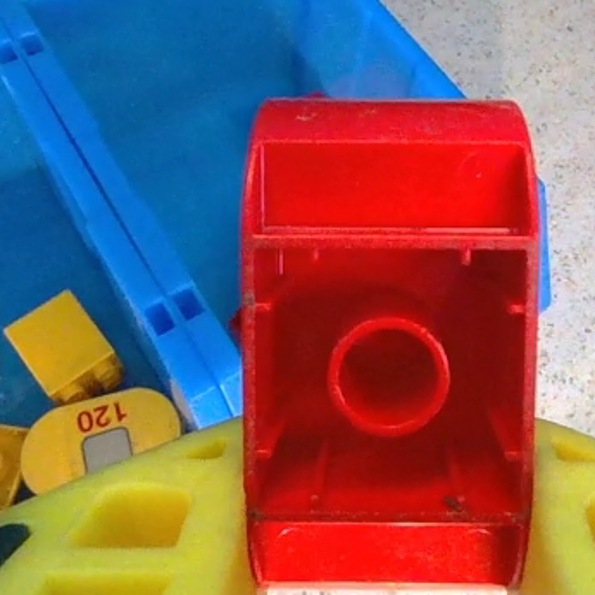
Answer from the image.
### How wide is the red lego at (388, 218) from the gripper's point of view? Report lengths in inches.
Approx. 1.2 in

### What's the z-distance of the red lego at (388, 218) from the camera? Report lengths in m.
Approx. 0.076 m

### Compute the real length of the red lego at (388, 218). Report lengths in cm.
Approx. 5.5 cm

